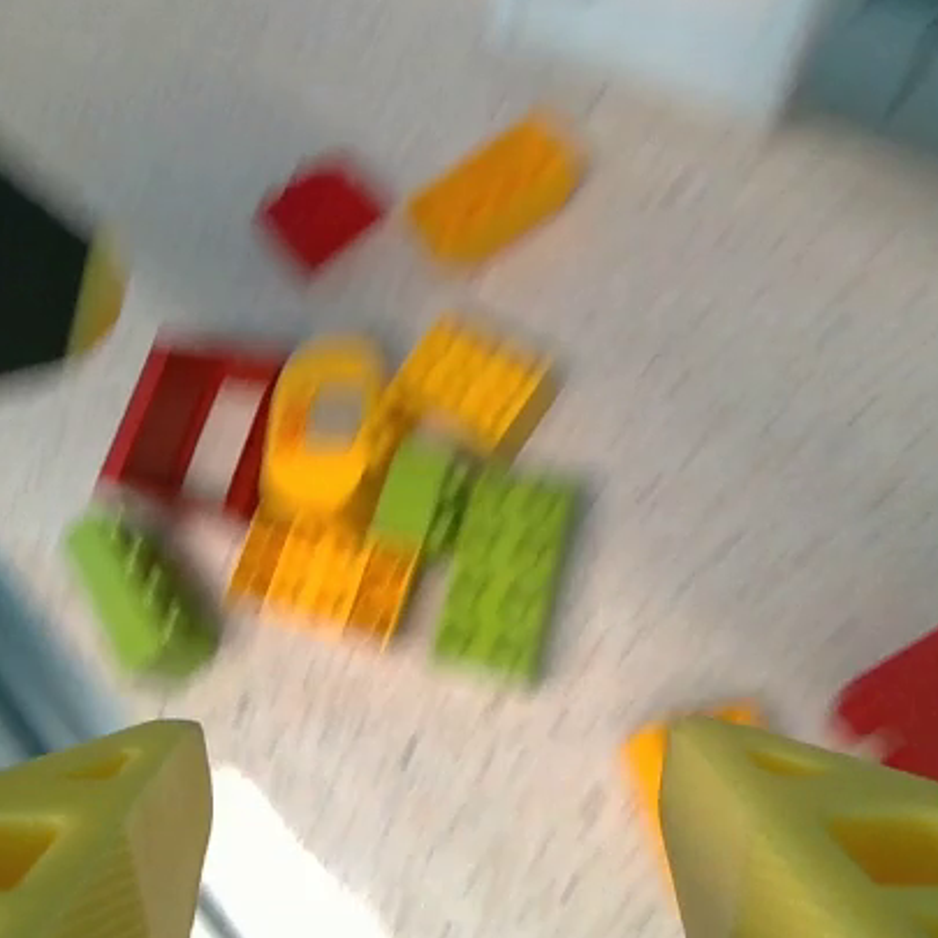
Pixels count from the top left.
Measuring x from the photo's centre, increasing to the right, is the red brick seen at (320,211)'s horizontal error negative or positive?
negative
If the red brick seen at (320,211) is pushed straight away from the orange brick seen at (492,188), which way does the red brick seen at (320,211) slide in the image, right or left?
left
